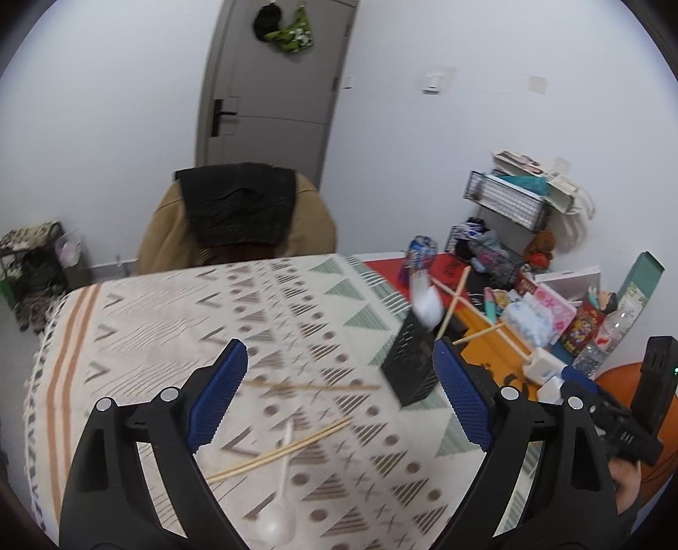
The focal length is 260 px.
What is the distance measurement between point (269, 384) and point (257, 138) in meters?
1.556

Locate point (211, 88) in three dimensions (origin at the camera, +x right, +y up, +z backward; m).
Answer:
(-0.737, 1.058, -1.095)

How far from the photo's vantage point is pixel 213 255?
55.9 cm

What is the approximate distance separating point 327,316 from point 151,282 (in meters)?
0.348

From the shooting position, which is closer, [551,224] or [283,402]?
[283,402]

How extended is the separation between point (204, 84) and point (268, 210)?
1196 millimetres

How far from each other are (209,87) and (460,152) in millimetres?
1372

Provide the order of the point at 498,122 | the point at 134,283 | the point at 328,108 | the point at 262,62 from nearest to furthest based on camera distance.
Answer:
the point at 134,283 → the point at 498,122 → the point at 262,62 → the point at 328,108

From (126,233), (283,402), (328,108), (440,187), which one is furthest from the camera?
(328,108)

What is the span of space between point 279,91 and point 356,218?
0.959m

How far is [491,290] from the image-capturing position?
2.043 feet

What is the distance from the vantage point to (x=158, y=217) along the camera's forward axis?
49.5cm

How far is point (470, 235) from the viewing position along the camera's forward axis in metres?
0.727

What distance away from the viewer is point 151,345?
0.296 metres

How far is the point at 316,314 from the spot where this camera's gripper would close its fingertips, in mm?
311

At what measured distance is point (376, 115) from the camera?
1.218 m

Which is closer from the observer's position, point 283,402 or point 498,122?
point 283,402

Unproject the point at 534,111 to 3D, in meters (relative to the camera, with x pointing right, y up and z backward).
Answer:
(0.643, 0.525, -0.549)

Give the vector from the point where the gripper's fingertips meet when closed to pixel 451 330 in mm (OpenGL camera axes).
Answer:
(135, -37, -155)

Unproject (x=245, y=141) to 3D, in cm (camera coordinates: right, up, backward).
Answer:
(-57.7, 80.5, -141.0)

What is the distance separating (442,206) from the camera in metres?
0.987

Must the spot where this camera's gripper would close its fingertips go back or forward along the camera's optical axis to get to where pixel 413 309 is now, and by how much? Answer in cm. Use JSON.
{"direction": "forward", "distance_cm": 16.4}

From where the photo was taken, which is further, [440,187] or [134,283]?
[440,187]

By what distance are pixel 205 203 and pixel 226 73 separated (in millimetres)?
1190

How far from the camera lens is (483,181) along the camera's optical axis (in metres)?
0.656

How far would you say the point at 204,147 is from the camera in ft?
4.239

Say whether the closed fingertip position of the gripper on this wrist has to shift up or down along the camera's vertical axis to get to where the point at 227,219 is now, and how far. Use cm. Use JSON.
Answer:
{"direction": "up", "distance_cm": 15.1}
